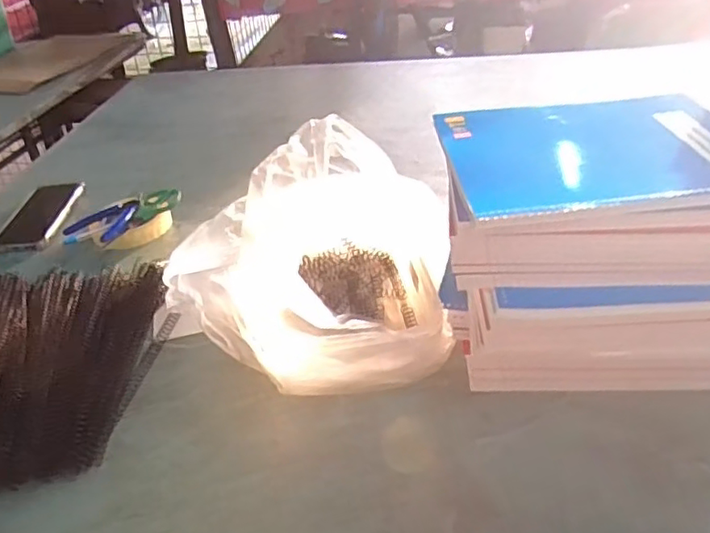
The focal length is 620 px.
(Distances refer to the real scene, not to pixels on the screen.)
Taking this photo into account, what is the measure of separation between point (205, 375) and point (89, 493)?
0.151 metres

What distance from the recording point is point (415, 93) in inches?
45.31

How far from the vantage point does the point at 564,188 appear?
1.790 feet

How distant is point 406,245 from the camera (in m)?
0.715

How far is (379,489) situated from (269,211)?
0.313 meters

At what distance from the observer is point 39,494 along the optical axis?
0.497 metres

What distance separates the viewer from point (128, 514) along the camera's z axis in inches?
18.76

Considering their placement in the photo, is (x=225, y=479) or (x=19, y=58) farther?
(x=19, y=58)

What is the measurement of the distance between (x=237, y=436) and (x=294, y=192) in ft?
0.972

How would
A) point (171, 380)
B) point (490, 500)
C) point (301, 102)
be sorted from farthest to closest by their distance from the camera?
point (301, 102) > point (171, 380) > point (490, 500)

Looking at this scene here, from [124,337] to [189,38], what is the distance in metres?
2.388

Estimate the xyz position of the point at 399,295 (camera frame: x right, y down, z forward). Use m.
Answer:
(0.047, 0.031, 0.666)

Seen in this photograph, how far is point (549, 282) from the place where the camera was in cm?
49.3

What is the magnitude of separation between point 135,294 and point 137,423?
6.90 inches

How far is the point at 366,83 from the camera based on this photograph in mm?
1250

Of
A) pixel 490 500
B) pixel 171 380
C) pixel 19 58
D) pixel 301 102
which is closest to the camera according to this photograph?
pixel 490 500

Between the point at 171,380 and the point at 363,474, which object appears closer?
the point at 363,474

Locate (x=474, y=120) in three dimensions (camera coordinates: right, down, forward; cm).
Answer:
(11.5, -14.0, 60.3)

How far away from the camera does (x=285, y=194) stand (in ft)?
2.345

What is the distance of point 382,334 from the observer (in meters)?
0.513

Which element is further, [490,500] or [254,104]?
[254,104]

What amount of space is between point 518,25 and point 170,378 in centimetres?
208.7

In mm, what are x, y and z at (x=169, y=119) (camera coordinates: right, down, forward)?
(-370, -292, 1215)
